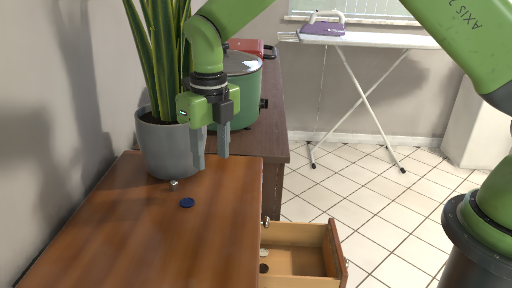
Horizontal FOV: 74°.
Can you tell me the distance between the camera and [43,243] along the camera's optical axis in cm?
57.4

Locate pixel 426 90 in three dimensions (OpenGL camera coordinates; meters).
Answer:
(1.282, 0.402, -2.579)

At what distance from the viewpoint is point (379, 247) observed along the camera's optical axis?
1.74 meters

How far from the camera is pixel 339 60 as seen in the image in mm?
2499

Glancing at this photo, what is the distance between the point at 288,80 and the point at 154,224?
6.914 feet

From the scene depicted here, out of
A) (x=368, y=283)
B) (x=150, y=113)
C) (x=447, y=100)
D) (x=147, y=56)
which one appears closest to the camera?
(x=147, y=56)

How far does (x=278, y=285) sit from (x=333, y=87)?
205.5cm

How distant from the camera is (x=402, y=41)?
206.0cm

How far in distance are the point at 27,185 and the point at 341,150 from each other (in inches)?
93.45

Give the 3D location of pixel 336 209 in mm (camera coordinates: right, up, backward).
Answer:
(471, -383, -2008)

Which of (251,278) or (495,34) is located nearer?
(495,34)

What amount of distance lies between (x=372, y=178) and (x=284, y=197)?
665mm

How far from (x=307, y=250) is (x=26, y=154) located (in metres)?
0.68

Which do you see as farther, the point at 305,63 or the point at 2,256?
the point at 305,63

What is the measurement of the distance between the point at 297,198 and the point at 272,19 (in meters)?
1.24

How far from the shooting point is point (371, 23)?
7.704 ft

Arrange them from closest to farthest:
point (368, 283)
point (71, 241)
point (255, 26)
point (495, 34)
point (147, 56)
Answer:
1. point (495, 34)
2. point (71, 241)
3. point (147, 56)
4. point (368, 283)
5. point (255, 26)

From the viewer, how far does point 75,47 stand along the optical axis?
25.21 inches

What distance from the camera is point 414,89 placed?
2.58m

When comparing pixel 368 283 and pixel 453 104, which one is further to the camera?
pixel 453 104

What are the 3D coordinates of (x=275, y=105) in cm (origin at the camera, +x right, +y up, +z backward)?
(7.0, 13.9, -123.8)

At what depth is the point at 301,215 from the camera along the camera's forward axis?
1.95m

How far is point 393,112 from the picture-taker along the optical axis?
2.67 metres
